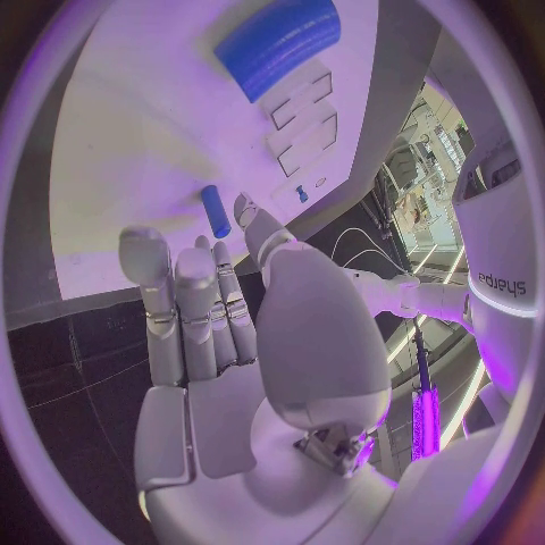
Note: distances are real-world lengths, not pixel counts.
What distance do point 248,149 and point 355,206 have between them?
777mm

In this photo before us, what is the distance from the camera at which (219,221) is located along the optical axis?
0.122 meters

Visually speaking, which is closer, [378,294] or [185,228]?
[185,228]

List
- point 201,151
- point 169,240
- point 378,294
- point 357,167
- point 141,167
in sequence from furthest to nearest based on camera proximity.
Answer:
point 378,294 > point 357,167 > point 169,240 > point 201,151 > point 141,167

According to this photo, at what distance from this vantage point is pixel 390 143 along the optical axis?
244 mm

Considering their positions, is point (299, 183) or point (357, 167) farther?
point (357, 167)

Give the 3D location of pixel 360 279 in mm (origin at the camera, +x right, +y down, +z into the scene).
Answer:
(243, 16, 359)

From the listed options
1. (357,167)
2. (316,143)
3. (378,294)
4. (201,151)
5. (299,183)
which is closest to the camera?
(201,151)

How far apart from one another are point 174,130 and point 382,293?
0.496 metres

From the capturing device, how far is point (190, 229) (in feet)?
0.582

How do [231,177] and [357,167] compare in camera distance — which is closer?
[231,177]

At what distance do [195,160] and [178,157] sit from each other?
1.5 centimetres

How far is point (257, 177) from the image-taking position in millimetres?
166

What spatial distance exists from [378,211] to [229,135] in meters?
0.862

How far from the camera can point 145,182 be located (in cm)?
9.0

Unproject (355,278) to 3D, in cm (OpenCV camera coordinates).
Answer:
(22.7, 1.3, 35.6)

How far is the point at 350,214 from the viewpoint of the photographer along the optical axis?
0.709 meters

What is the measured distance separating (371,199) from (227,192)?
84.8 centimetres

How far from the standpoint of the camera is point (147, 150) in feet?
0.236

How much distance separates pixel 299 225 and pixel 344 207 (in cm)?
27.6

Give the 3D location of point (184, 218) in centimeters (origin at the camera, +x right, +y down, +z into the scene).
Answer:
(-9.2, -4.8, 15.4)

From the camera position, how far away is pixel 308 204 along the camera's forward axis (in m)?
0.327

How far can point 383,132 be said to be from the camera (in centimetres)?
19.3
